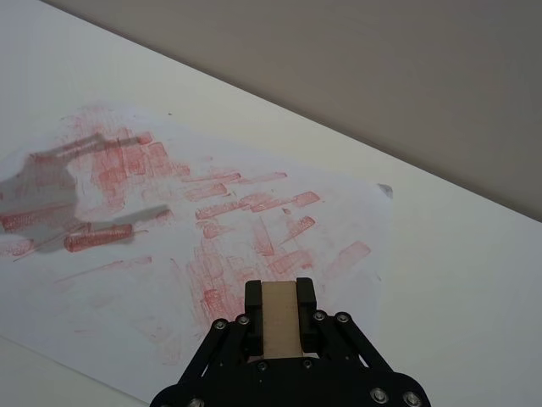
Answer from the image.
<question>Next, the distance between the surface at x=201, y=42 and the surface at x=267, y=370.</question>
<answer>34.4 centimetres</answer>
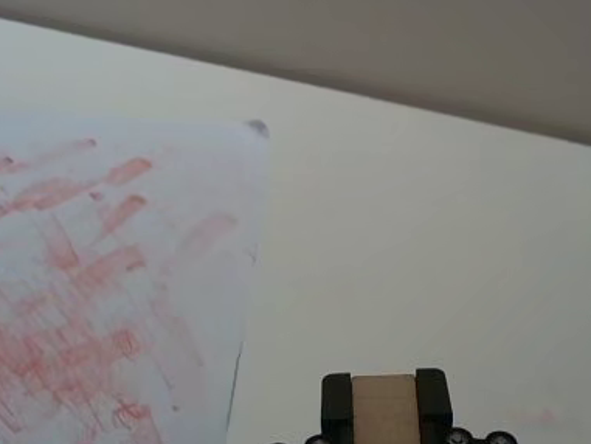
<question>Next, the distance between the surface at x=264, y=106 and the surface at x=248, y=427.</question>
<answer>18.1 centimetres</answer>
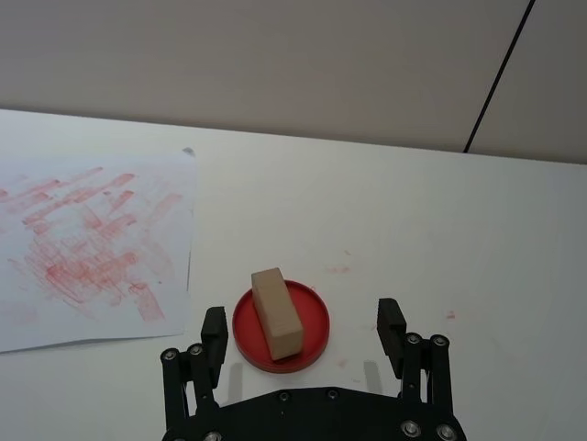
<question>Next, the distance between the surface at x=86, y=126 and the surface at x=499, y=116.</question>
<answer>45.1 centimetres</answer>
